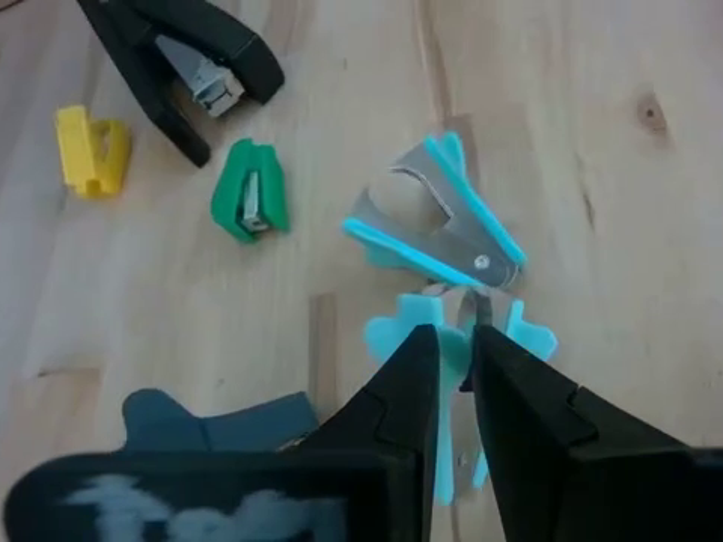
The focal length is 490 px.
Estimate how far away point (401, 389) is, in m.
0.074
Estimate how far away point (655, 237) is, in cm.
15.1
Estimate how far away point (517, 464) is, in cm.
7.8
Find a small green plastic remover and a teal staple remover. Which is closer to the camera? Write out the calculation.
Small green plastic remover: pixel (247, 208), depth ≈ 18.4 cm
Teal staple remover: pixel (469, 255), depth ≈ 15.3 cm
Compare the depths: 15.3 < 18.4
Closer: teal staple remover
